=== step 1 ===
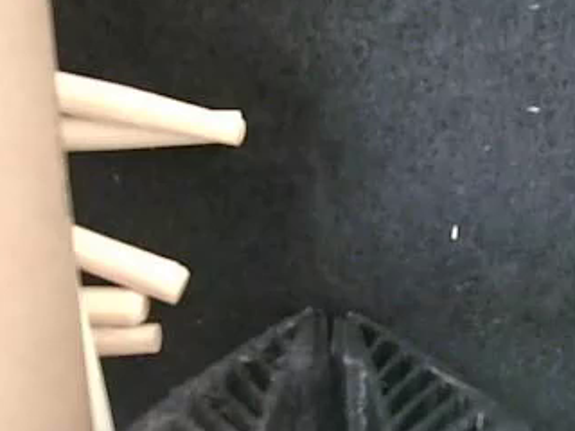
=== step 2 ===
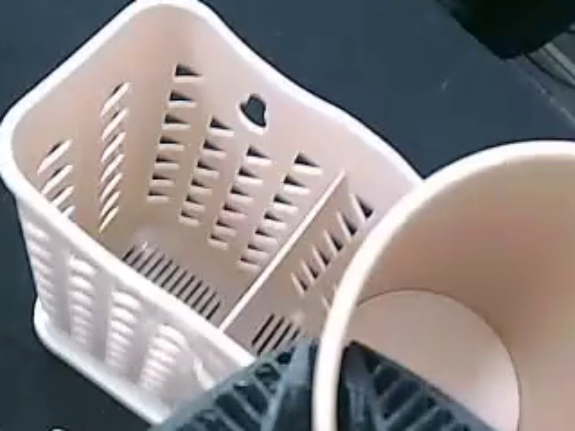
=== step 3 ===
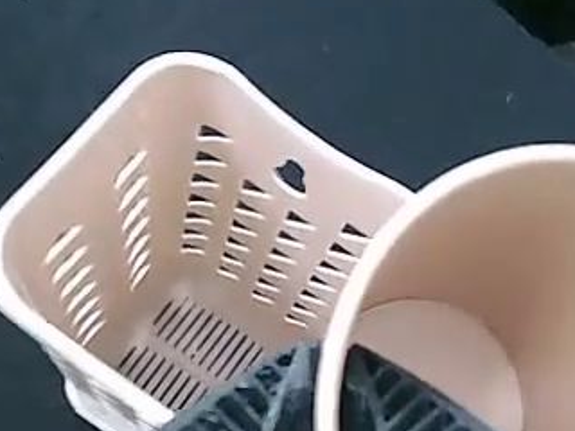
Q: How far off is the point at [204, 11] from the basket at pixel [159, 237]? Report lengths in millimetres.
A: 133
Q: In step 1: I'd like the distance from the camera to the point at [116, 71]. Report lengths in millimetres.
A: 150
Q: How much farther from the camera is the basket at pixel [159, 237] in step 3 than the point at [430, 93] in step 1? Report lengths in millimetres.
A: 134
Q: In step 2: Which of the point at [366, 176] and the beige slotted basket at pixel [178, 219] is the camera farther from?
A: beige slotted basket at pixel [178, 219]
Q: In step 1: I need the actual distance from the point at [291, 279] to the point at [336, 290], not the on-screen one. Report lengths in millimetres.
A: 8
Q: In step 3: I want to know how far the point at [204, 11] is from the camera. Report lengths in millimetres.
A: 367
